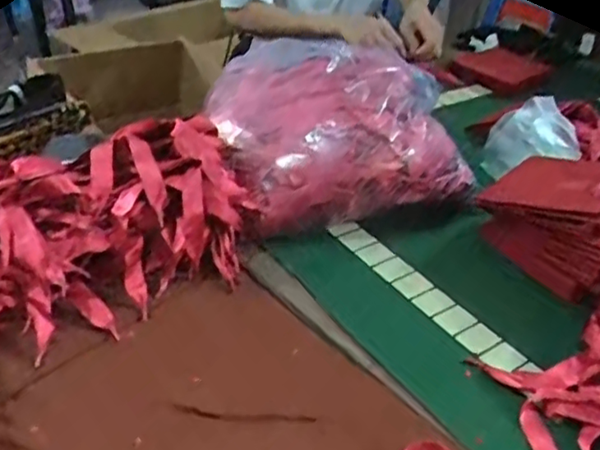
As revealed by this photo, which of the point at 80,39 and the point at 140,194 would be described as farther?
the point at 80,39

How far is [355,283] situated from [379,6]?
985 millimetres

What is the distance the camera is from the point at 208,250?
68.8 cm

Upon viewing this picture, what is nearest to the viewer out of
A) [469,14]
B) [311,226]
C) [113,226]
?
[113,226]

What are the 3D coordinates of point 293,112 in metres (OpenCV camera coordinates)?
(-0.008, -0.133, 0.752)

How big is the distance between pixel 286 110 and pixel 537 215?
312 mm

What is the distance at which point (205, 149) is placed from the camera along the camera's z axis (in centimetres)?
69.0

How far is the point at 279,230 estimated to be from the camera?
69.3 centimetres

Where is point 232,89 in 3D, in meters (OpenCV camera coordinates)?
(-0.089, -0.178, 0.834)

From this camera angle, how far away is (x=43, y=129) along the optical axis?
0.999 metres

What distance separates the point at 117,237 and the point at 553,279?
493mm

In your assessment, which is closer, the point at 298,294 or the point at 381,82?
the point at 298,294

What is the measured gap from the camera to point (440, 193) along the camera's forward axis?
778 millimetres

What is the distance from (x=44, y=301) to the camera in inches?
23.66

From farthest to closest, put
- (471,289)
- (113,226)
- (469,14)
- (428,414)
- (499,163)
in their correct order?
1. (469,14)
2. (499,163)
3. (471,289)
4. (113,226)
5. (428,414)

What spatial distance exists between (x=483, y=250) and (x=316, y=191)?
247 mm

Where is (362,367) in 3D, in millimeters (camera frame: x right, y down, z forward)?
(60, 137, 613)

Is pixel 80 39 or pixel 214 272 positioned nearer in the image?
pixel 214 272

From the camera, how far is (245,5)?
1226 millimetres

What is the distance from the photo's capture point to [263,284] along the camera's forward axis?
2.285 ft

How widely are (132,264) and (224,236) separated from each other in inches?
4.19

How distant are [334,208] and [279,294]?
11.2 centimetres

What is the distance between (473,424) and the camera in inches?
22.00
